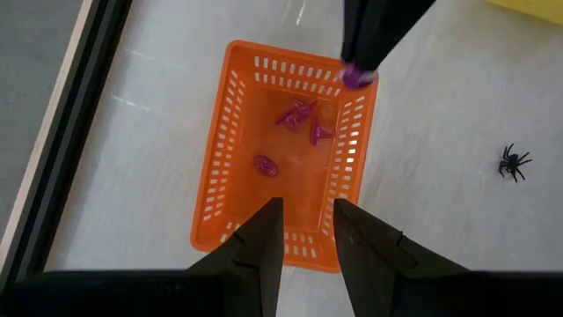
What would it take, sideways and vertically, for the arm to point at the orange basket located at (273, 76) in millimeters? Number only. Count right and up as positive.
Answer: (-20, 41)
What is the projected distance from the fingertips to the orange basket located at (273, 76) along the approach direction in millimeters? Number only.
Answer: 152
How far am I from the tiny black leggy spider located at (511, 162), measured at the fingertips in millimeters? Number only.
Answer: 260
